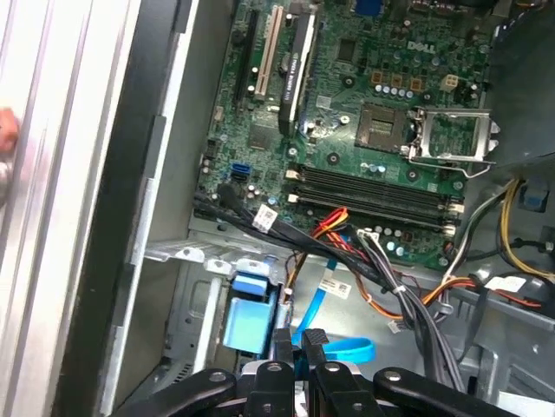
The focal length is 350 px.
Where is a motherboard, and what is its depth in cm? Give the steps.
Position in the image: (332, 84)
Opposite edges: (219, 88), (484, 146)
Size in pixels = sqrt((484 - 219)**2 + (146 - 88)**2) = 271 px
Physical size ~ 24.3 cm
Distance = focal length * physical size / size in pixels = 350 * 24.3 / 271 = 31.4 cm
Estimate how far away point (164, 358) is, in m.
0.33
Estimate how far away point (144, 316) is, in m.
0.26
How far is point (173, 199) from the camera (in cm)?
26.1
